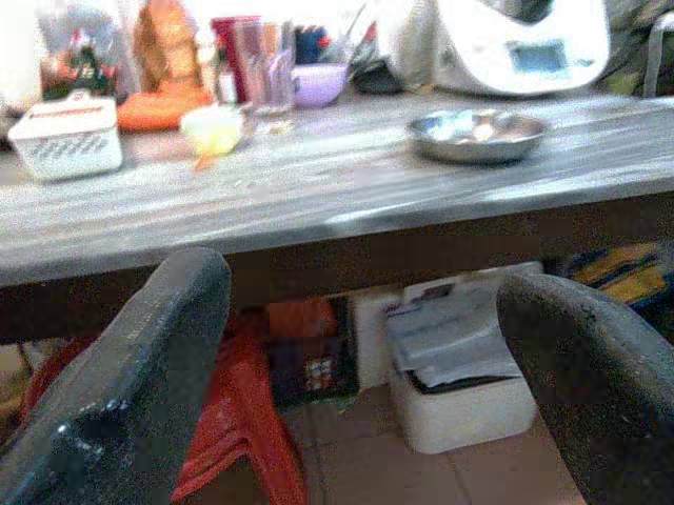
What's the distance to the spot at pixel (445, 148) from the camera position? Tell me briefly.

Close to 447 mm.

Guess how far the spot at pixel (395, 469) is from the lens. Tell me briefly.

Approximately 924 mm.

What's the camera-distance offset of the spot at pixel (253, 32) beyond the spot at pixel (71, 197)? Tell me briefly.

Something like 105 mm.

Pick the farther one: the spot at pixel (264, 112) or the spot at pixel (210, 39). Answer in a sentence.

It's the spot at pixel (210, 39).

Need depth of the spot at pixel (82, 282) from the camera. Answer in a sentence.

I'd say 333 mm.

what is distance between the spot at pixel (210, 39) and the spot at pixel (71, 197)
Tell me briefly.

491 mm or so.

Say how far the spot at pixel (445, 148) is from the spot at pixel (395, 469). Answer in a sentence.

My estimate is 752 mm.

